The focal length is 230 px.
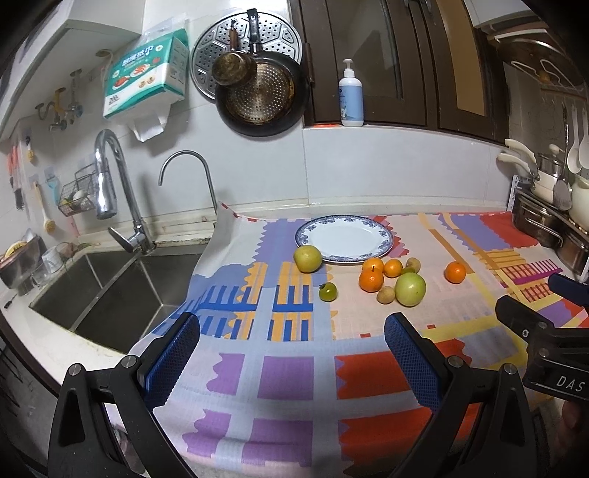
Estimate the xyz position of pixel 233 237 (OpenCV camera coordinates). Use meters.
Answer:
(-0.148, -0.031, 0.559)

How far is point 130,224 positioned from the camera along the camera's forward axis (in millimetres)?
657

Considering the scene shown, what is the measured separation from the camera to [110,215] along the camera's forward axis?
1.076ft

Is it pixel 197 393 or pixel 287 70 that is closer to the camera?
pixel 197 393

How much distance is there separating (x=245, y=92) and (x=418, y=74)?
19.26 inches

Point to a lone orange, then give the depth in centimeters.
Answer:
(455, 272), 31.6 centimeters

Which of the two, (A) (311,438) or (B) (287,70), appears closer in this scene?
(A) (311,438)

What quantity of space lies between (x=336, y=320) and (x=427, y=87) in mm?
674

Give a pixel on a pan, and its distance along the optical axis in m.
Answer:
[261, 96], 0.419 m

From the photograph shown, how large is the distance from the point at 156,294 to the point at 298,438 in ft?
2.120

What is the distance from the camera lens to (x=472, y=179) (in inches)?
19.81

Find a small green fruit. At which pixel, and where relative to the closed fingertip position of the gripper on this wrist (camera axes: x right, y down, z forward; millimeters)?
(327, 291), offset (53, 28, 201)

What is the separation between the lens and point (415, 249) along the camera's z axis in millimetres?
436

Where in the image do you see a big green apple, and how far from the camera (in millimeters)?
(411, 289), 288 millimeters

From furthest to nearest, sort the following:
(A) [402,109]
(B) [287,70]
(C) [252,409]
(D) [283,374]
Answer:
(A) [402,109], (B) [287,70], (D) [283,374], (C) [252,409]

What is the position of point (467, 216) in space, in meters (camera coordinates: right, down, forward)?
(0.533, -0.102, 0.531)

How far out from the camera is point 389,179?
1.779ft

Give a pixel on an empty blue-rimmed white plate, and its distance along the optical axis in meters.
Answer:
(383, 245), 0.442 meters

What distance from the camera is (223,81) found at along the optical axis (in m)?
0.361

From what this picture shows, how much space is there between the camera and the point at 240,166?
1.817 ft

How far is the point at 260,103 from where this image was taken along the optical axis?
1.409 ft

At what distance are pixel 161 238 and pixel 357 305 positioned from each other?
611mm

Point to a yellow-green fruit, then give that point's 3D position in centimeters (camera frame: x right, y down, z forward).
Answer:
(308, 258), at (2.9, 1.5, 38.6)
